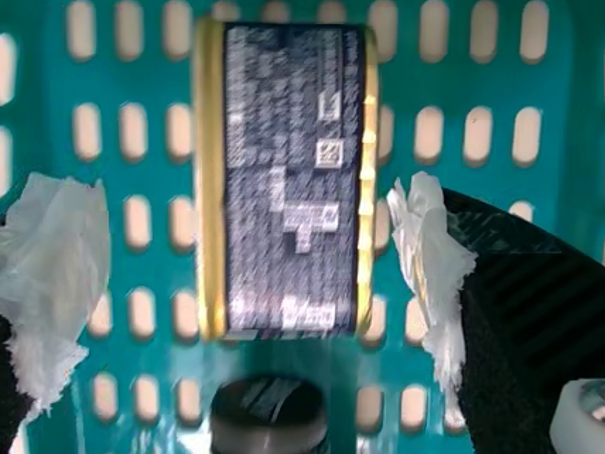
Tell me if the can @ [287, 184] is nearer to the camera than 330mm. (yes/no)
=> Yes.
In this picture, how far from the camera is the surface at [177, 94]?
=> Approximately 19.9cm.
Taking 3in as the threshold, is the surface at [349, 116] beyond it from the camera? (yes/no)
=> Yes.
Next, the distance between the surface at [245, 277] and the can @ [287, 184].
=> Approximately 3.0cm.
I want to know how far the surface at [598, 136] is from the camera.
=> Approximately 18.6cm.
